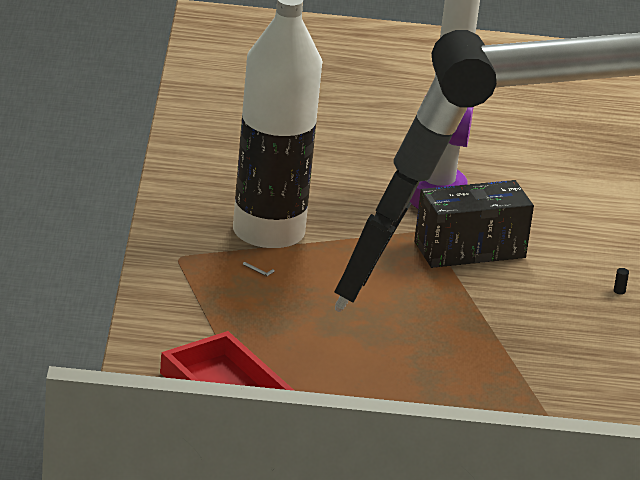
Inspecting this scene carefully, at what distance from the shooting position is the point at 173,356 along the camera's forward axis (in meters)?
3.027

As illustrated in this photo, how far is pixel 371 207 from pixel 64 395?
0.951 metres

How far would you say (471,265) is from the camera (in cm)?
329.5

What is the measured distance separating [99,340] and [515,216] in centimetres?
125.7

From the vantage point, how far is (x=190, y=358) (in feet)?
10.017

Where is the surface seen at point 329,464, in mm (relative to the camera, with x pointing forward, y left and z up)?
(2530, -9, -206)

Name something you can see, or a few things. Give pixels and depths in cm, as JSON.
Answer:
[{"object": "bottle", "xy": [277, 132], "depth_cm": 320.2}]

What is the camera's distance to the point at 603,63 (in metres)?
2.850

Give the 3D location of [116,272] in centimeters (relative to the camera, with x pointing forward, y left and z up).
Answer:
(454.7, 33.6, -5.4)

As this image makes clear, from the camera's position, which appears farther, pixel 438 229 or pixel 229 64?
pixel 229 64

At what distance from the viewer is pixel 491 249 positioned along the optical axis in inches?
129.66

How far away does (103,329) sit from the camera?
4.402m

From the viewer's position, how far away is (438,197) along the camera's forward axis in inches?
128.83

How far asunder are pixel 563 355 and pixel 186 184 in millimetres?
546

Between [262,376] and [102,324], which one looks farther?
[102,324]

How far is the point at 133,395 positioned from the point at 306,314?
692 mm

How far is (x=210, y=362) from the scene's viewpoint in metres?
3.067

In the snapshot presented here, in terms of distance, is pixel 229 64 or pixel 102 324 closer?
pixel 229 64
